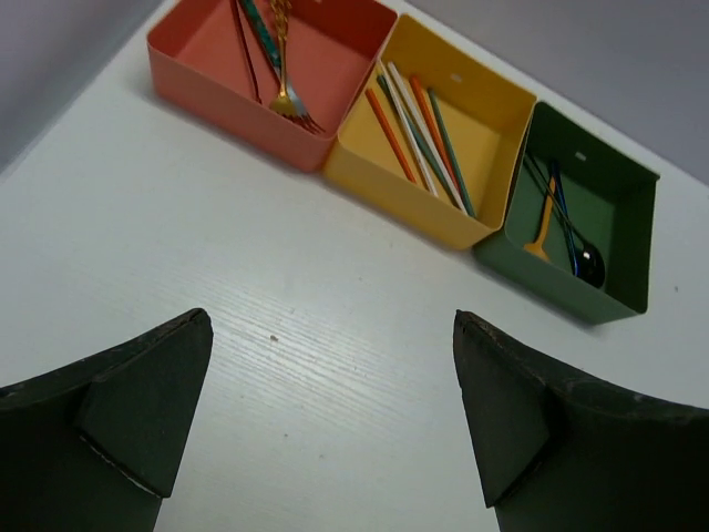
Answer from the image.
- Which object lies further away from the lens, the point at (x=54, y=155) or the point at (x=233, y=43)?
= point at (x=233, y=43)
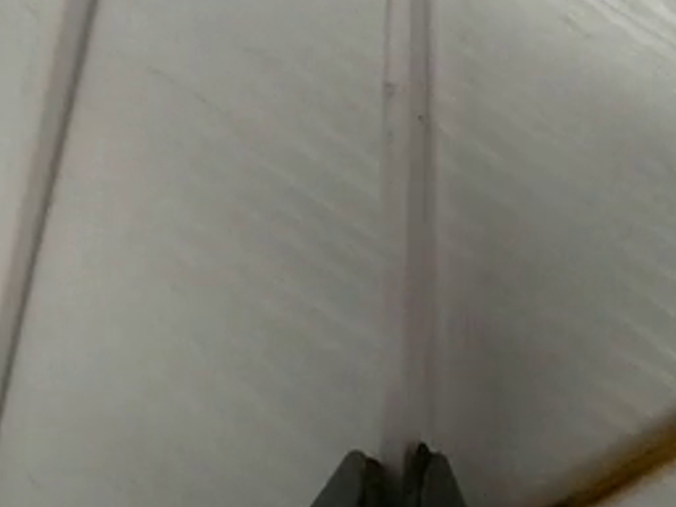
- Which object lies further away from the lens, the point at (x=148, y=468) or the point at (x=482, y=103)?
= point at (x=148, y=468)
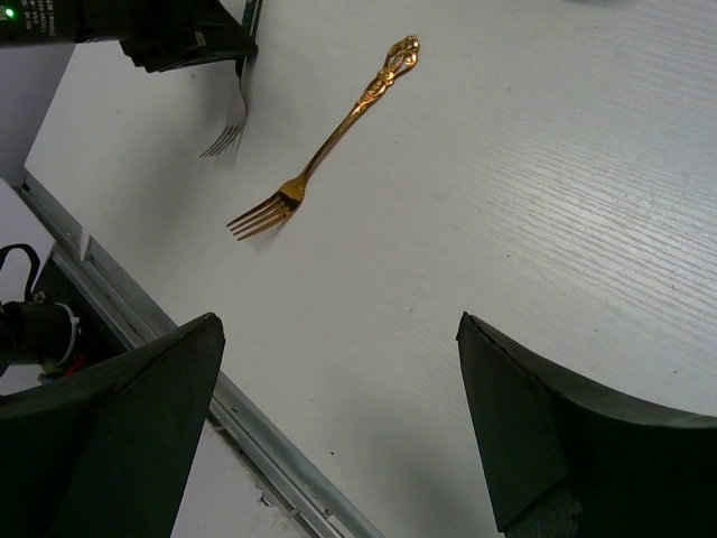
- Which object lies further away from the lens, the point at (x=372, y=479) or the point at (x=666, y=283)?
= point at (x=372, y=479)
